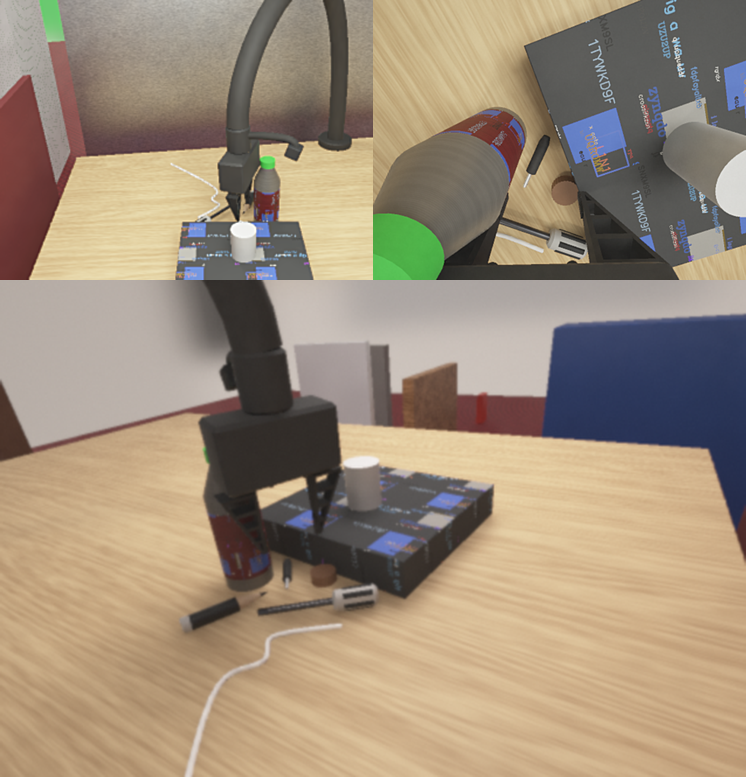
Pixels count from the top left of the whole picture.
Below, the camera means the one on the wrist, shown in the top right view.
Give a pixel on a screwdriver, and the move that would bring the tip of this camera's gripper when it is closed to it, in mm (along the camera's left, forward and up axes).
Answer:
(553, 239), offset (-8, 47, -59)

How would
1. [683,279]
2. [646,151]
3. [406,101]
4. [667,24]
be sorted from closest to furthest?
[667,24], [646,151], [406,101], [683,279]

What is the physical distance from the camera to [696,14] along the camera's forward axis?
0.14 metres

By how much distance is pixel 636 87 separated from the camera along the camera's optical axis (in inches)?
5.82

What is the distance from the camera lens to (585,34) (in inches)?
5.36

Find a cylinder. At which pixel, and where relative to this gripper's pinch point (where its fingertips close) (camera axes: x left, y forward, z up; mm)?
(710, 163), offset (-98, -51, 31)

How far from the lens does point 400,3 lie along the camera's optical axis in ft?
0.54

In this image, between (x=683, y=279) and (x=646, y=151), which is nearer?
(x=646, y=151)

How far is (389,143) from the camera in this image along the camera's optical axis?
0.646 ft

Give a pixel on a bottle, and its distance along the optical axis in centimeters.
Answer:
[445,194], 7.4 centimeters

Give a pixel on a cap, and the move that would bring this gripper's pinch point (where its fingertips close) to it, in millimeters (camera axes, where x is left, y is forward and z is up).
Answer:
[565,190], offset (-19, 39, -6)

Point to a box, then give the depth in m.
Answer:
(636, 106), 0.152 m

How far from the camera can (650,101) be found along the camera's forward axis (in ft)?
0.50

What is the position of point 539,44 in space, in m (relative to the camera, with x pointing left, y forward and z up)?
(0.013, 0.137, 0.063)

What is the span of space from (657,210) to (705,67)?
0.12 meters

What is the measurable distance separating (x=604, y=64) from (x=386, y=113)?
19.6 centimetres

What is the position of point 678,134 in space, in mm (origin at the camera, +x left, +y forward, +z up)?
(-87, 150, 3)

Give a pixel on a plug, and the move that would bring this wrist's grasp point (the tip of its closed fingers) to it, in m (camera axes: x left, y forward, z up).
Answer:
(537, 157), offset (0.008, 0.029, 0.027)

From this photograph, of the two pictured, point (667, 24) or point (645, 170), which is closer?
point (667, 24)

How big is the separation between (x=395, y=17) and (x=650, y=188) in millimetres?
251

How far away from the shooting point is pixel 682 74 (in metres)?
0.15

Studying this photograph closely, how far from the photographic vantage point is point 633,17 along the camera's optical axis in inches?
5.29

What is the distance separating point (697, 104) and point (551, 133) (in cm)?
12.1
